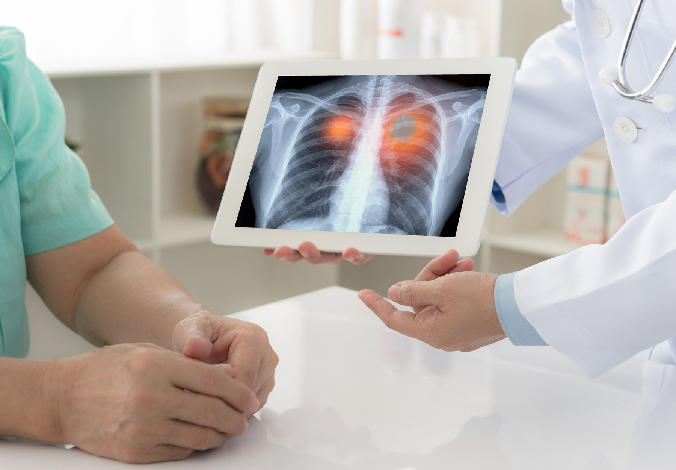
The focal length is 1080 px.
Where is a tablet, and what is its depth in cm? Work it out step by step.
Location: (368, 155)
Edges: (227, 185), (503, 128)
Size in the image = sqrt((503 - 227)^2 + (185 - 128)^2) = 282 px
Actual size ≈ 25.5 cm
Distance = focal length * actual size / size in the image = 1080 * 25.5 / 282 = 97.7 cm
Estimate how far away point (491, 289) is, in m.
0.88
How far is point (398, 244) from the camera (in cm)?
92.4
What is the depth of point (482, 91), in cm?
96.2
